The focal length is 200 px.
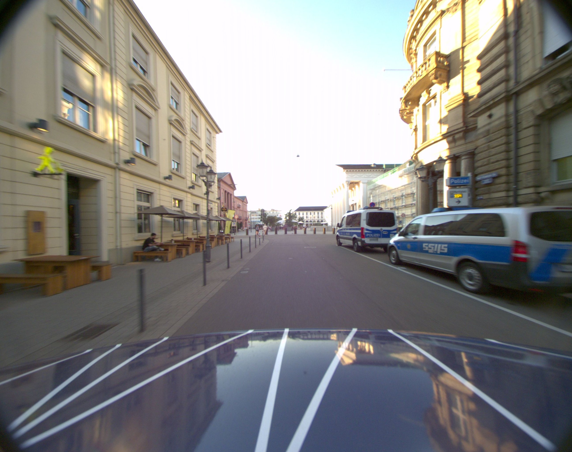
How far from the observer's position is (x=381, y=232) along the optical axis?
10110mm

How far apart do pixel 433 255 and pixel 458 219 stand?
1.11m

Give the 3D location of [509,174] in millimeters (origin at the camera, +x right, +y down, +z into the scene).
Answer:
(10240, -2466, 9259)

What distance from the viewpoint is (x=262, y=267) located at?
8127 millimetres

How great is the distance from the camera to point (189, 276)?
712 centimetres

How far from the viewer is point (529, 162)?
8552 millimetres

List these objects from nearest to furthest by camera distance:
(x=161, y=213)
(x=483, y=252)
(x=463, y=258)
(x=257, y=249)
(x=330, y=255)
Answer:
(x=483, y=252)
(x=463, y=258)
(x=161, y=213)
(x=330, y=255)
(x=257, y=249)

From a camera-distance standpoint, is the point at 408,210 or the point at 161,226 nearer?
the point at 161,226

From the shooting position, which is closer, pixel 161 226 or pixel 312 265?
pixel 312 265

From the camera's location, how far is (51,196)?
19.8 ft

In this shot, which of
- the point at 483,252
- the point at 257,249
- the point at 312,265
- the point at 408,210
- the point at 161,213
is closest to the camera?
the point at 483,252

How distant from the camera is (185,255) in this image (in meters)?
10.9

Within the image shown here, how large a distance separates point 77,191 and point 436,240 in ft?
40.1

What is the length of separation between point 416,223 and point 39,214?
36.7ft

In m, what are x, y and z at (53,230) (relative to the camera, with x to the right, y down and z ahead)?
(-7.07, 0.08, 6.08)

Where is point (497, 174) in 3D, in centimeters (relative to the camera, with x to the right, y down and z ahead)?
(1011, -258, 963)

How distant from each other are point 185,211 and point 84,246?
6.52 meters

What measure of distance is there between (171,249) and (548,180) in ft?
54.0

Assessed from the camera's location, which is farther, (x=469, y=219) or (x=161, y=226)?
(x=161, y=226)

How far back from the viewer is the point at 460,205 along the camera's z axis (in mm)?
11044

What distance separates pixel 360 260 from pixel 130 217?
1059cm

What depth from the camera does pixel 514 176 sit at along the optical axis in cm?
896

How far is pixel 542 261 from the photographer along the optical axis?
134 inches
